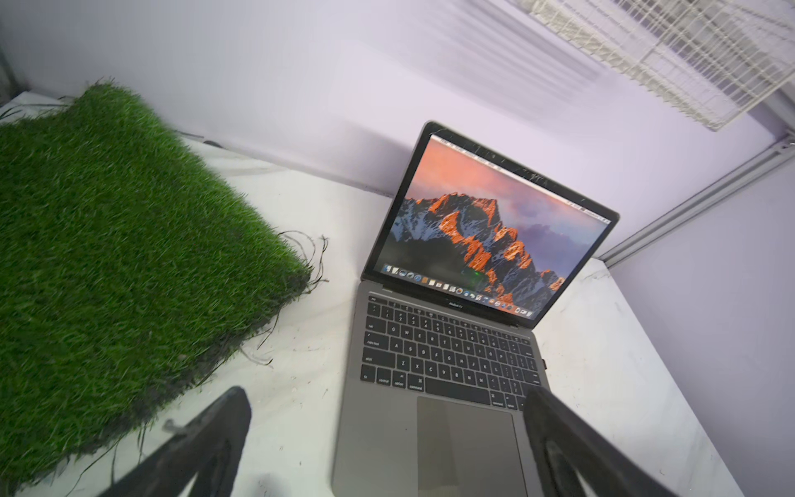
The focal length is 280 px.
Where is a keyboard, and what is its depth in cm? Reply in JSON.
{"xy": [429, 353], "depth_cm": 35.8}
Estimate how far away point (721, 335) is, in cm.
55.4
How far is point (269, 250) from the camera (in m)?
0.312
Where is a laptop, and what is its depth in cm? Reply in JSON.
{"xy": [490, 237], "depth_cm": 37.0}
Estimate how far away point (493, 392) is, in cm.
36.4
